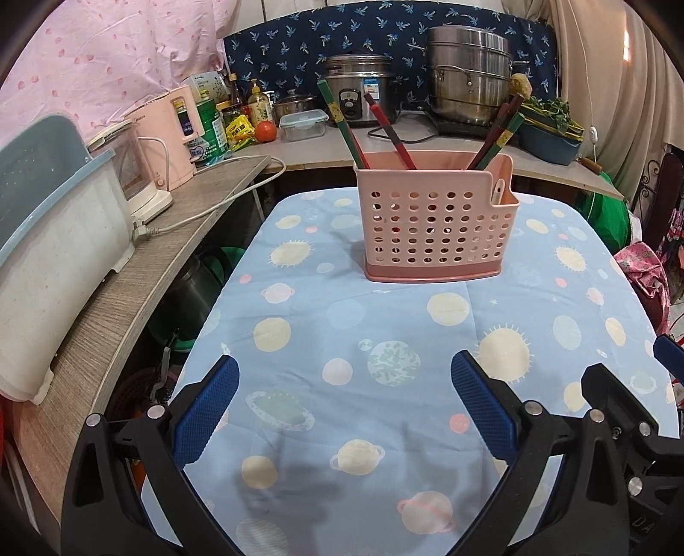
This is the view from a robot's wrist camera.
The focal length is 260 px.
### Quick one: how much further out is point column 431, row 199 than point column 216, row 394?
That's about 6.2 inches.

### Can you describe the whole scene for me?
A table with a space-themed cloth stands in a kitchen area, with a pink plastic basket holding chopsticks at its far end. Wood-look counters run along the left and back, carrying cookware, bottles, food packets and a large plastic tub. The two jaws of a black gripper with blue pads reach in from the bottom of the view.

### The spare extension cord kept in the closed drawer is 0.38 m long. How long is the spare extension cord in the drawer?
The spare extension cord is 0.38 m long.

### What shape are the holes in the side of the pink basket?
The holes are small and rounded.

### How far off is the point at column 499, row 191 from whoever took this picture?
It's roughly 10.9 inches from the lens.

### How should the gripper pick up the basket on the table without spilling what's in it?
Grip it firmly by the rim and lift it slowly, keeping it upright.

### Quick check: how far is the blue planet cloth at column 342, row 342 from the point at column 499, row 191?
Estimated: 10.4 inches.

